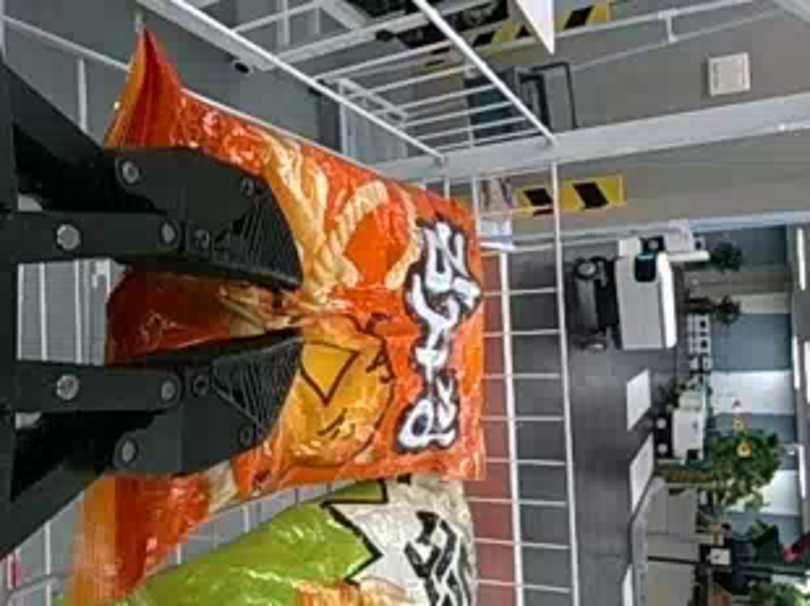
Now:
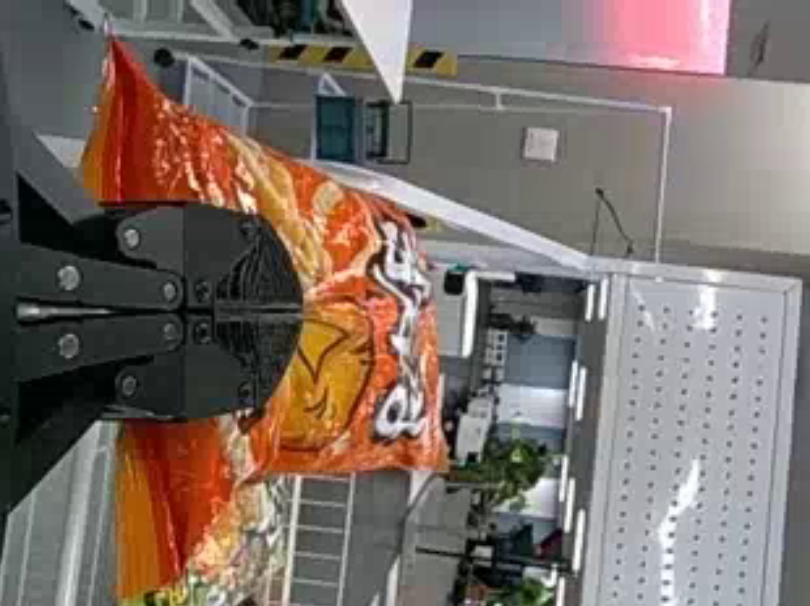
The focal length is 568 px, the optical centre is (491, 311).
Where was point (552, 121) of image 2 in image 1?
[740, 42]
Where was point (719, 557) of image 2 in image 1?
out of view
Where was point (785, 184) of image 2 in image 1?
out of view
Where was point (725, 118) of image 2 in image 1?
out of view
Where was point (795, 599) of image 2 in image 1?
out of view
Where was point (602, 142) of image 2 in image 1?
out of view
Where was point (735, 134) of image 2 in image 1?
out of view
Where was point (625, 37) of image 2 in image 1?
out of view
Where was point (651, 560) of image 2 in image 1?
out of view
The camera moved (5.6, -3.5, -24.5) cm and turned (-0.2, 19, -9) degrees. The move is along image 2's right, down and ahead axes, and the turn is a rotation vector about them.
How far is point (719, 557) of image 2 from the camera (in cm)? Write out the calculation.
Same point in image 1: out of view, so can't triangulate
Estimated depth ≈ 57.9 cm
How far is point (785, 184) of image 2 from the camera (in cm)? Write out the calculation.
Same point in image 1: out of view, so can't triangulate
Estimated depth ≈ 215.5 cm
